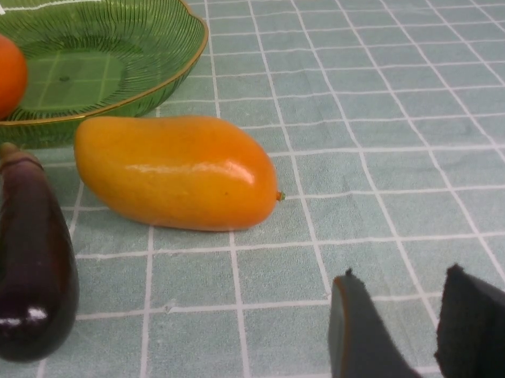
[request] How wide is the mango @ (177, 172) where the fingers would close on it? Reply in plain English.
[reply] To fit around the mango @ (177, 172), the fingers should spread 6.3 cm.
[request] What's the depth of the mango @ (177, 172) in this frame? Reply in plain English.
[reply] The camera is separated from the mango @ (177, 172) by 25.3 cm.
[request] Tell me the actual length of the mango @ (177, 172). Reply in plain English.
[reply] The longest side of the mango @ (177, 172) is approximately 11.0 cm.
